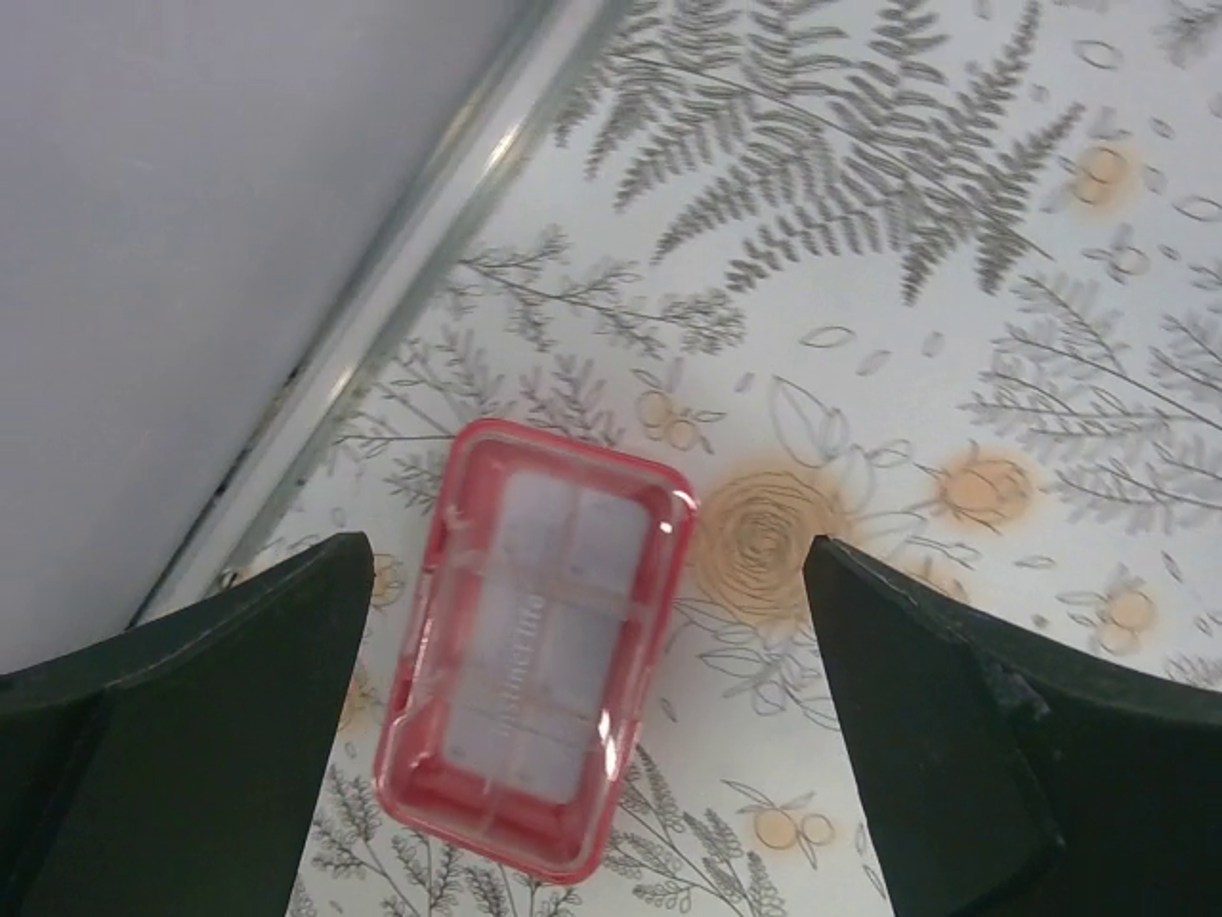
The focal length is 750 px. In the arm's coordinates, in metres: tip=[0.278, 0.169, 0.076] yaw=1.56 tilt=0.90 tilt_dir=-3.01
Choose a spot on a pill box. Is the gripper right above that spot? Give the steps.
Pill box: pixel (558, 535)
Where the gripper would land: (631, 532)
Gap right in the picture ≈ -0.022 m
Gap up in the picture ≈ -0.001 m
Picture right, in the arm's axes = (cos(yaw), sin(yaw)) = (cos(1.56), sin(1.56)) = (0.011, 1.000)
Picture up, in the arm's axes = (-sin(yaw), cos(yaw)) = (-1.000, 0.011)
Move = gap right * picture right + gap up * picture up = -0.022 * (0.011, 1.000) + (-0.001) * (-1.000, 0.011) = (0.001, -0.022) m
Target = tip + move = (0.278, 0.169) + (0.001, -0.022) = (0.279, 0.147) m
Distance to move = sqrt(0.001^2 + (-0.022)^2) = 0.022 m
Lined up (within 0.02 m)? 0.022 >= 0.02, so no
